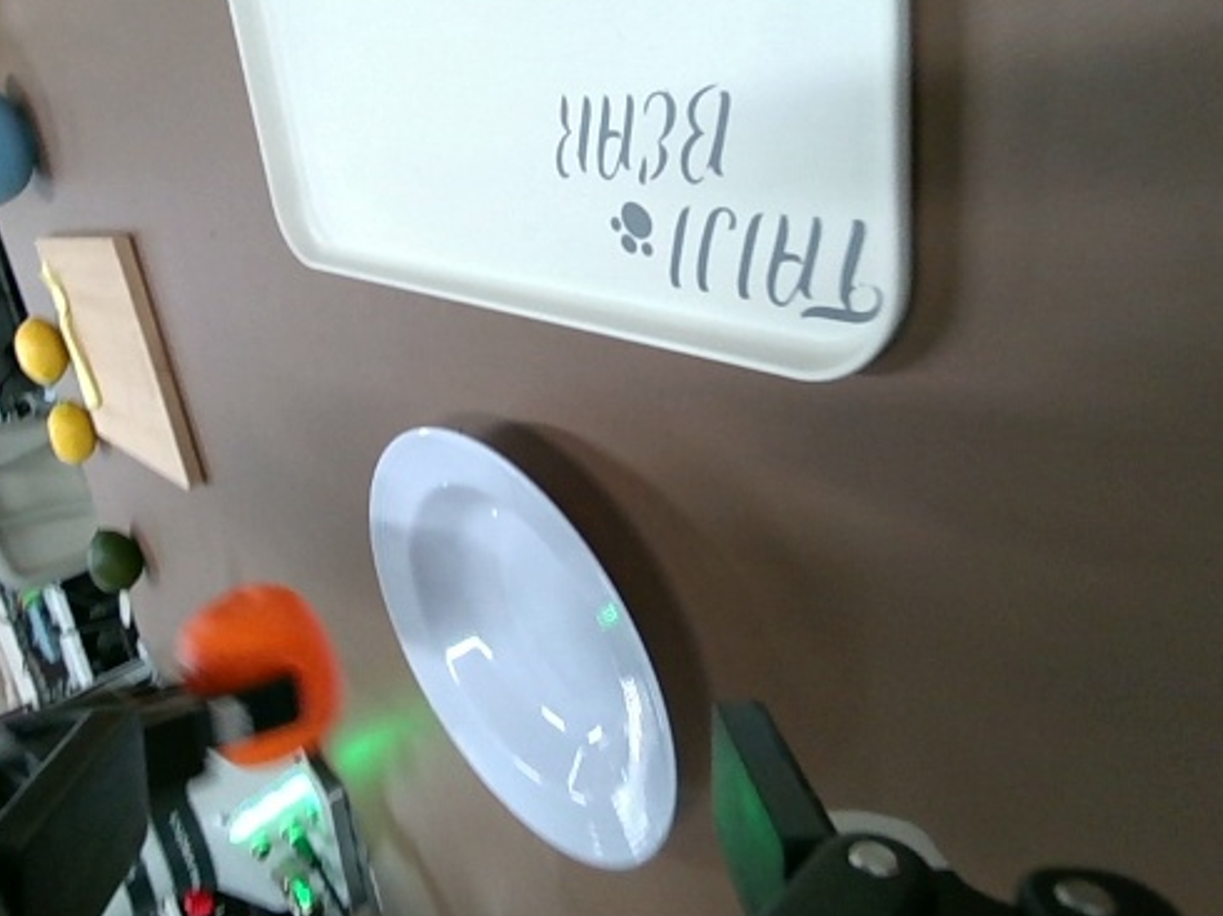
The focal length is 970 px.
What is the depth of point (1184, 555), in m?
0.230
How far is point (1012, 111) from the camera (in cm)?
22.9
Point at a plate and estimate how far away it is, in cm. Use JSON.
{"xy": [520, 637], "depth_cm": 48.7}
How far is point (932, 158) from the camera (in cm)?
24.9
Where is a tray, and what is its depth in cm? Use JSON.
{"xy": [575, 38], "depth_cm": 33.3}
